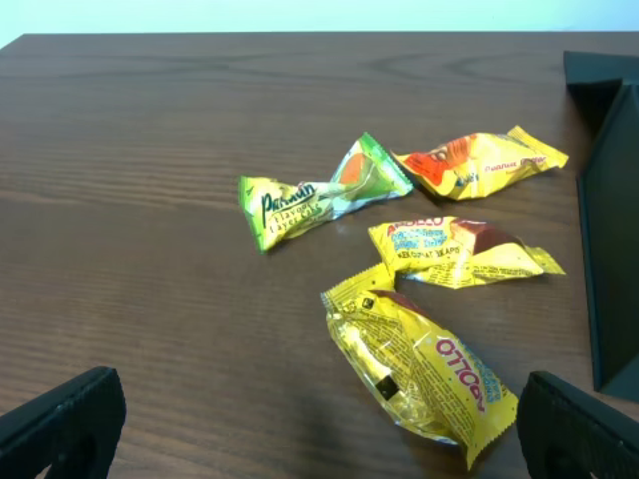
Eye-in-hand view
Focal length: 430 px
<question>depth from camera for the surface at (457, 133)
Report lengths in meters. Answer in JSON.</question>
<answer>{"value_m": 0.389}</answer>
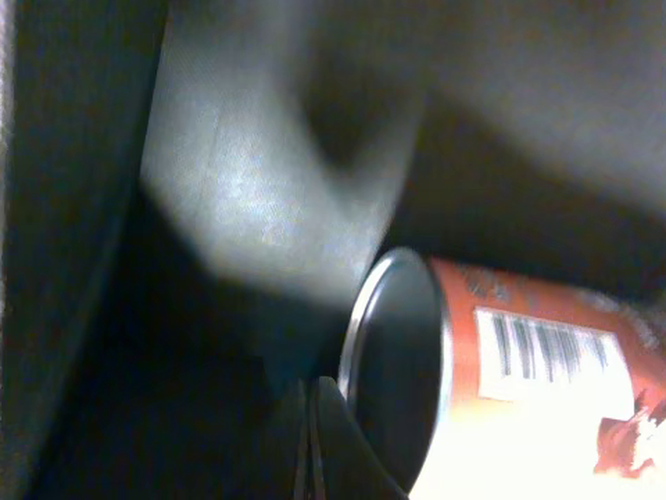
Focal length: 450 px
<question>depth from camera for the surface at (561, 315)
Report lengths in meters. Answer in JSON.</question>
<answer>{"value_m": 0.110}</answer>
